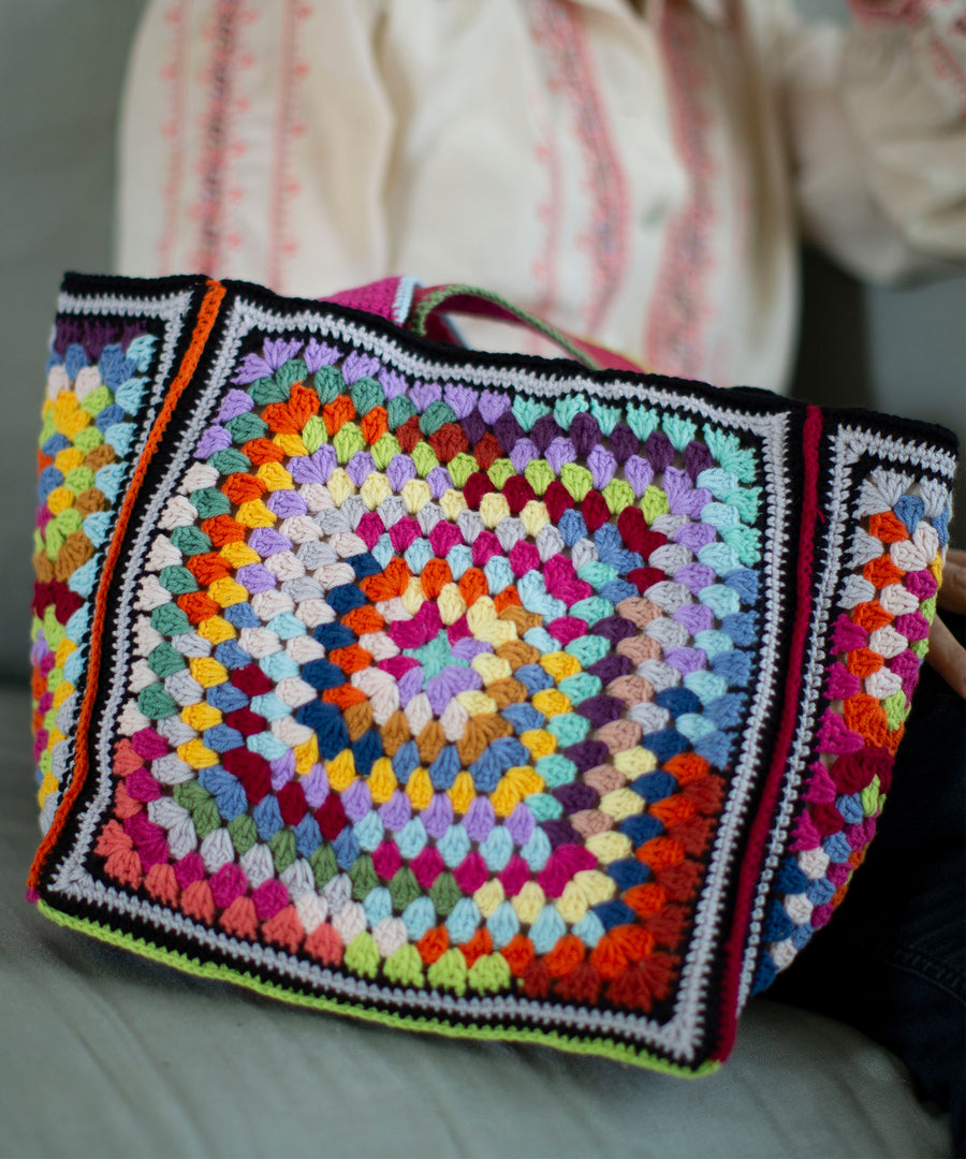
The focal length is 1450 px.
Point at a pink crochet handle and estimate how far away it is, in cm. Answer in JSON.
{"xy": [473, 304], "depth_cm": 80.0}
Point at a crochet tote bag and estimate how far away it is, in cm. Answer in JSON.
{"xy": [460, 664], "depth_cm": 66.7}
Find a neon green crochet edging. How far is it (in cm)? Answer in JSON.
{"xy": [371, 1015], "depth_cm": 65.2}
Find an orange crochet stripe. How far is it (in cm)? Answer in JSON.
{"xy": [111, 562], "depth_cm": 67.3}
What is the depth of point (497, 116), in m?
0.944
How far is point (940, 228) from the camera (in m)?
0.893
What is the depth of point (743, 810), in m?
0.649
